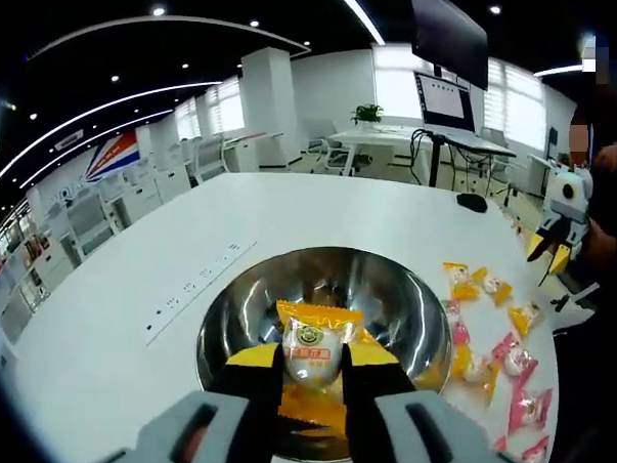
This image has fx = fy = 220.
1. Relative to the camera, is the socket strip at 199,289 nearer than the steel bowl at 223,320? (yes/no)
No.
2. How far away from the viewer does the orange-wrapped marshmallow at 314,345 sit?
Around 9.4 cm.
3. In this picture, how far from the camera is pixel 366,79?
Around 357.4 cm.
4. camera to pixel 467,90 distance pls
Around 62.4 cm.
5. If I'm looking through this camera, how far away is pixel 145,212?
Around 168.3 cm.
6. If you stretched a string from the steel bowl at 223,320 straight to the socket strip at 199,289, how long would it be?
Around 18.9 cm.
